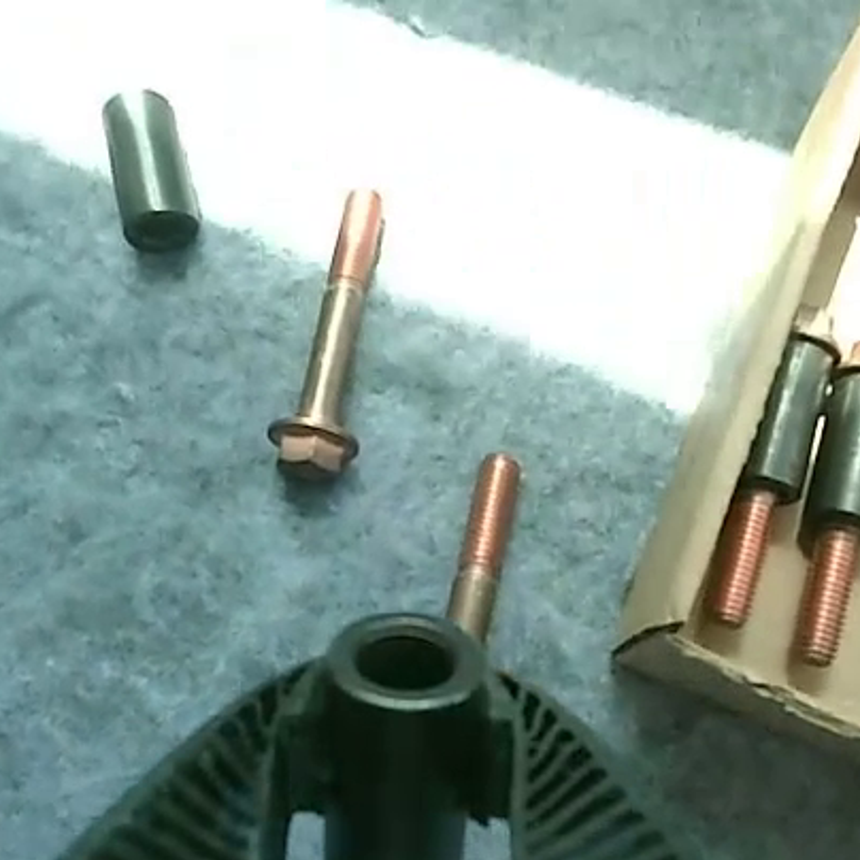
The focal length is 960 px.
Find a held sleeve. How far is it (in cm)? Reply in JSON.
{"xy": [390, 818], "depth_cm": 11.8}
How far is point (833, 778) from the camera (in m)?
0.21
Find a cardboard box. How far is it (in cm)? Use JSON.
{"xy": [769, 362], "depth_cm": 18.0}
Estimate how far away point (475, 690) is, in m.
0.12
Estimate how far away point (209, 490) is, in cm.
22.0
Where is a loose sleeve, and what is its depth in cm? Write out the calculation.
Location: (147, 169)
Edge pixels: (129, 93), (169, 252)
Size in pixels = √((169 − 129)² + (252 − 93)²) = 164 px
Actual size ≈ 3.8 cm
Distance = focal length × actual size ÷ size in pixels = 960 × 3.8 ÷ 164 = 22.2 cm
